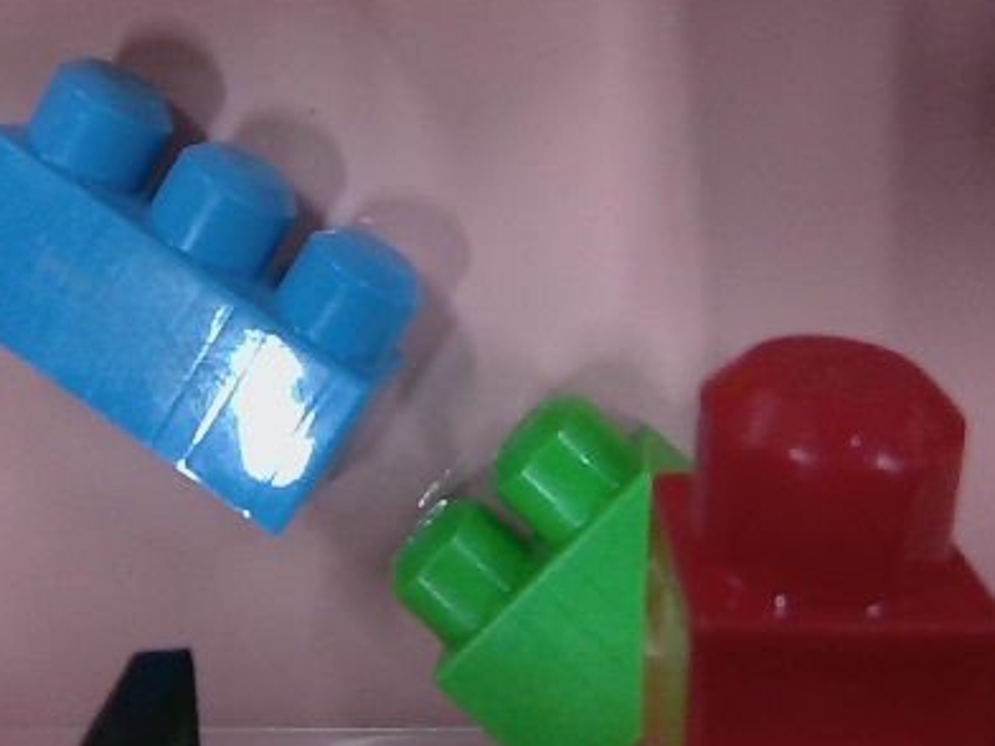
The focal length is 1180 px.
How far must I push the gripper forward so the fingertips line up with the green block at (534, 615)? 7.1 cm.
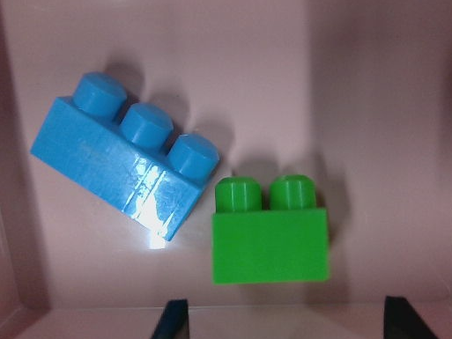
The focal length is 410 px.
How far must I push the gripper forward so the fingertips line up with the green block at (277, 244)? 6.4 cm.
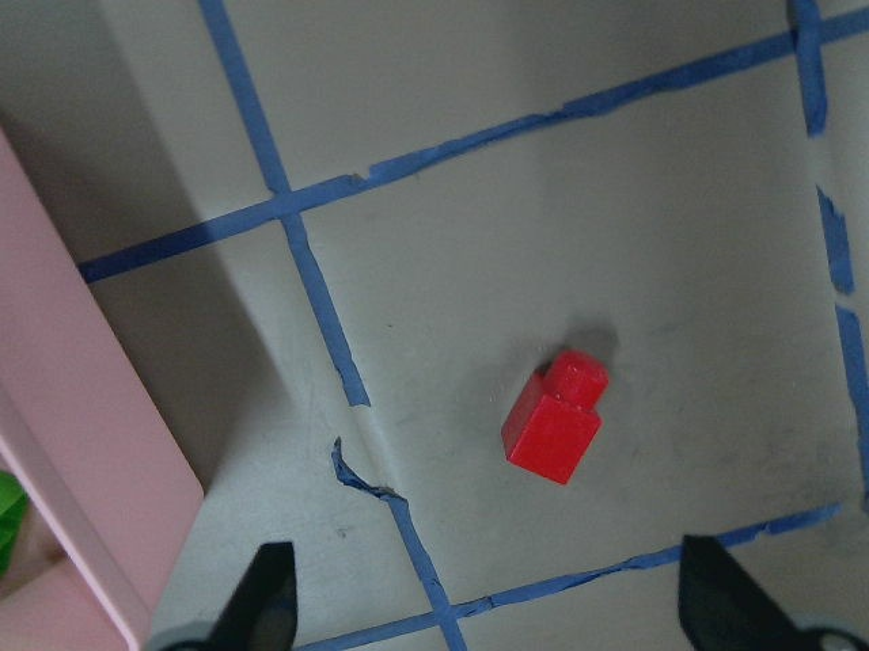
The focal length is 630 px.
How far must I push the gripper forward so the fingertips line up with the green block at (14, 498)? 14.7 cm.
